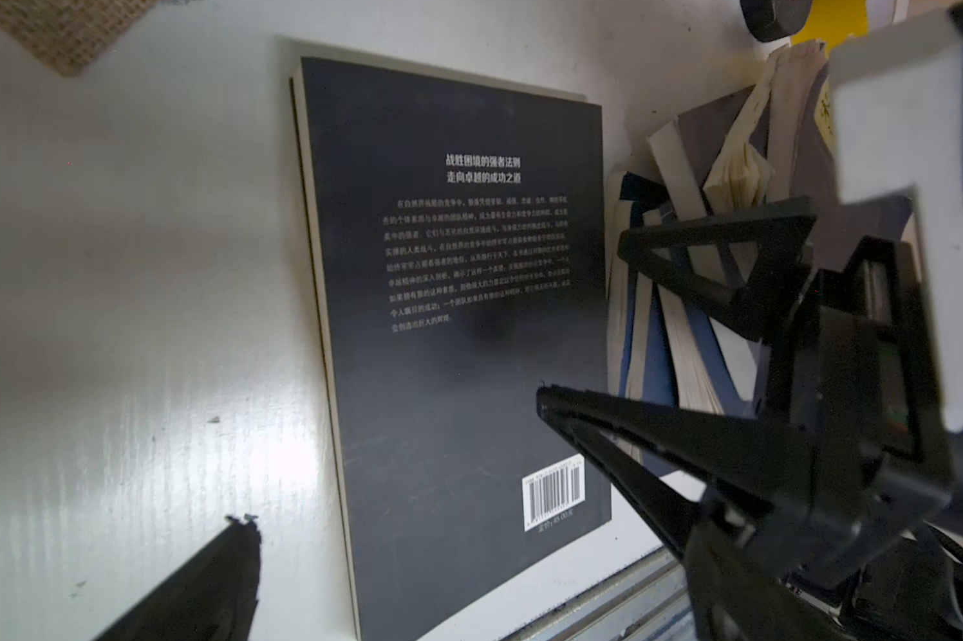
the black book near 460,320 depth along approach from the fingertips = 97mm
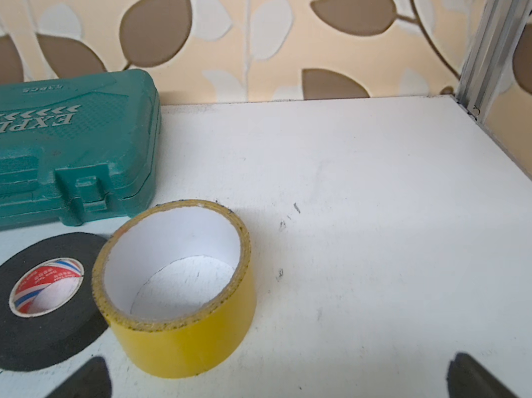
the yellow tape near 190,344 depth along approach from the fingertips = 61mm
